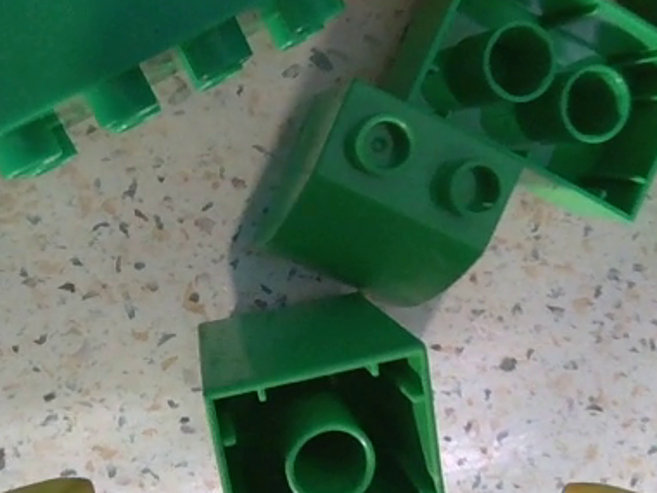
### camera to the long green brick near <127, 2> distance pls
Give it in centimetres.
9.1

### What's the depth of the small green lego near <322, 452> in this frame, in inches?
4.1

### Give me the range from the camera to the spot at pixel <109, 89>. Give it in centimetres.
9.4

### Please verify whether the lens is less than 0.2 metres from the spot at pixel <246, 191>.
Yep.

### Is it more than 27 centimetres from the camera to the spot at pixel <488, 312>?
Nope.

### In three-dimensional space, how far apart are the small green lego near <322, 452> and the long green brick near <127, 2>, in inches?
2.8

